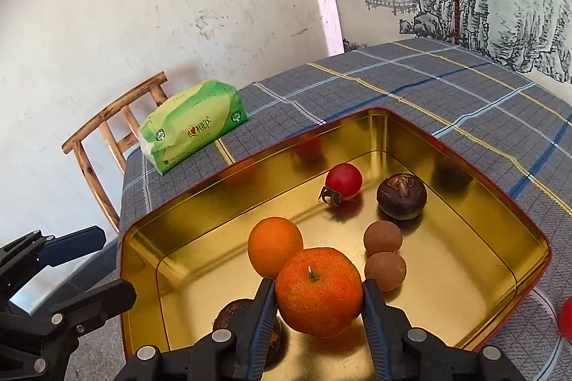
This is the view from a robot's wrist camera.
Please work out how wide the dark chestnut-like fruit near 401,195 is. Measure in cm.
3.7 cm.

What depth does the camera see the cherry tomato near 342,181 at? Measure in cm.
18.7 cm.

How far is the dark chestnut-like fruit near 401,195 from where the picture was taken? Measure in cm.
17.1 cm.

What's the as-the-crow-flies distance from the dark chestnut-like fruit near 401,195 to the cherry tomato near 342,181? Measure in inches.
1.7 in.

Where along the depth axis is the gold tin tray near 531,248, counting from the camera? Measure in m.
0.114 m.

